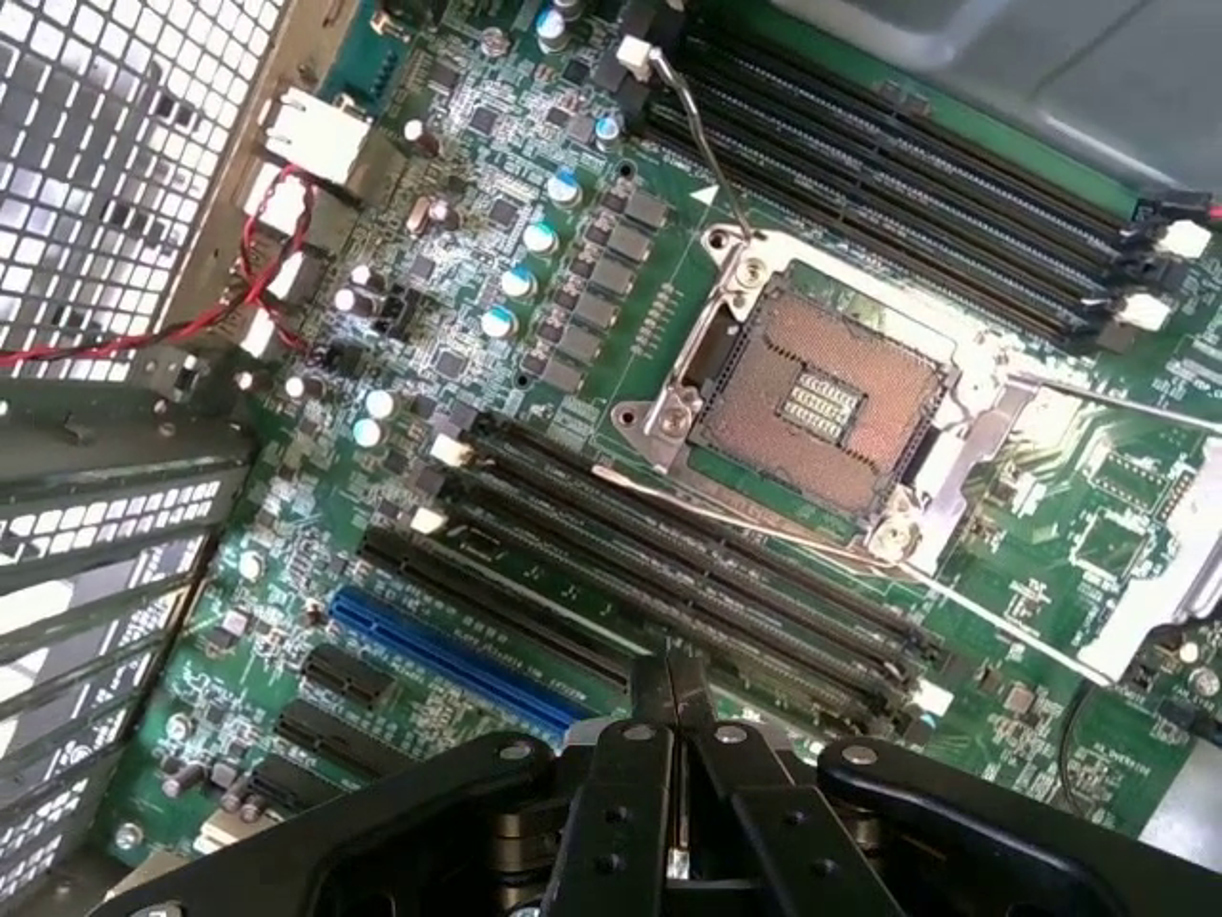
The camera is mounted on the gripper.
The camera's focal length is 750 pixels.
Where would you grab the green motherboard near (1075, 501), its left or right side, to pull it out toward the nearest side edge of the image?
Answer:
right
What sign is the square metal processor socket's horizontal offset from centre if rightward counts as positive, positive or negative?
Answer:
positive
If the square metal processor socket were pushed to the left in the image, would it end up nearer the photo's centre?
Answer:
yes
